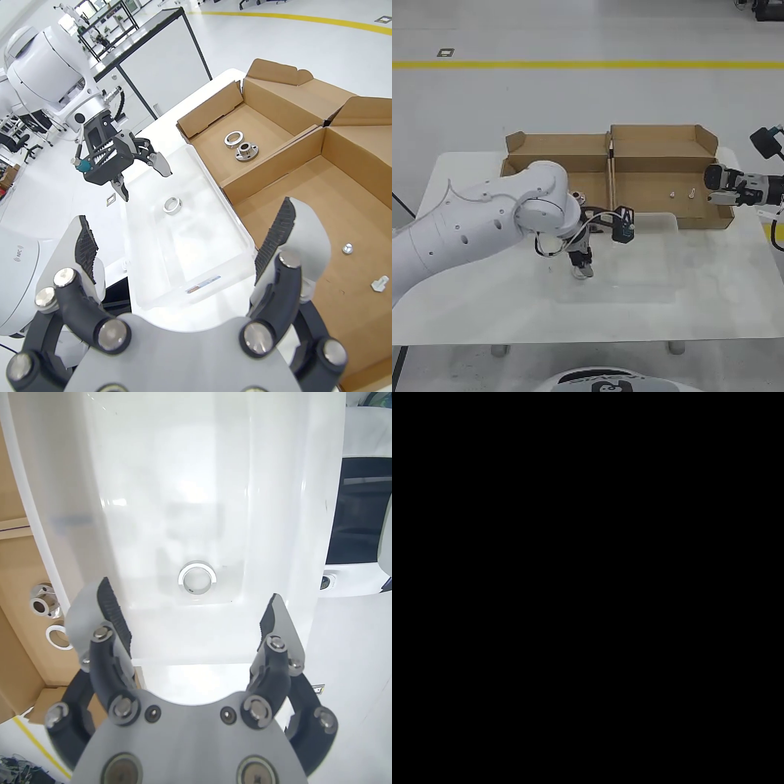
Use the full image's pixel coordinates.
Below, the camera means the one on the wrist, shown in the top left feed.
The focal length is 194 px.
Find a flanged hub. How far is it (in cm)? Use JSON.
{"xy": [246, 152], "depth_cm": 44.8}
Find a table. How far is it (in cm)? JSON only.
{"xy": [158, 131], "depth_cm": 74.6}
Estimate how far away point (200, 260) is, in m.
0.38
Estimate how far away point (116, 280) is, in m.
0.88
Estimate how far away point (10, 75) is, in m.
0.26
